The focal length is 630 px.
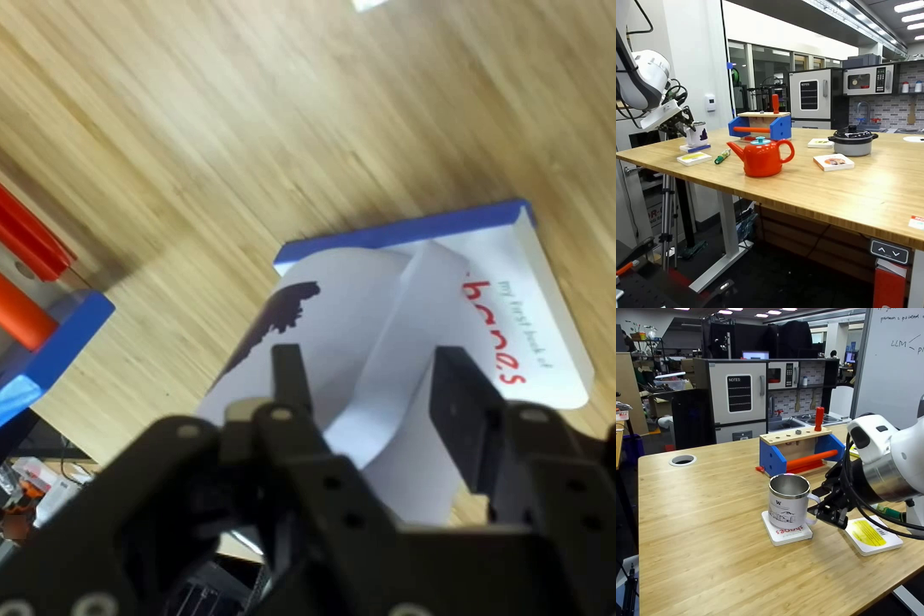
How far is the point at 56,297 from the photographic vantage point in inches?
15.19

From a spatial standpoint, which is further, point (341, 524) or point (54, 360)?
point (54, 360)

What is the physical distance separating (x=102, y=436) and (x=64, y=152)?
396mm

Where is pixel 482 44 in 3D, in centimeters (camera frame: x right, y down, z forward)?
(4.9, -7.5, 18.3)

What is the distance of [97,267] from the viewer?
0.387 m

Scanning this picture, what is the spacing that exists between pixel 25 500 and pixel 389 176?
260.0 centimetres

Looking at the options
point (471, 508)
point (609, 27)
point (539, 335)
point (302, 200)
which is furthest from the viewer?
point (471, 508)

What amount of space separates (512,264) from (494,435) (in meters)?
0.097

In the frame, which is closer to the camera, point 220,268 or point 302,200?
point 302,200

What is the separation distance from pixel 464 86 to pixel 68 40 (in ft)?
0.524

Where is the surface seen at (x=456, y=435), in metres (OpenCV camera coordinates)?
(0.036, 0.031, 0.157)

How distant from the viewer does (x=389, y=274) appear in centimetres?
21.1

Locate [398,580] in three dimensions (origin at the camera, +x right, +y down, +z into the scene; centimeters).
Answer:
(1.1, 3.3, 7.6)

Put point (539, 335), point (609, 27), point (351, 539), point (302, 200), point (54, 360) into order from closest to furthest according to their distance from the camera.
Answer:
point (351, 539), point (609, 27), point (539, 335), point (302, 200), point (54, 360)

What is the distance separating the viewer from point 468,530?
100 mm

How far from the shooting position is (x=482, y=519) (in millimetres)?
403

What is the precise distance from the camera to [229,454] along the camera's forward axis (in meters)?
0.120

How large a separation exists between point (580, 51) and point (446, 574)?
145 millimetres

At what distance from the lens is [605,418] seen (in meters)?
0.281

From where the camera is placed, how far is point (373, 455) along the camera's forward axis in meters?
0.163

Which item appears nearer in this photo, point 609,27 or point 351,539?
point 351,539

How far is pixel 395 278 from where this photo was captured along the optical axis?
0.689 feet

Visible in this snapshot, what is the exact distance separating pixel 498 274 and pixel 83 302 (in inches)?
8.25
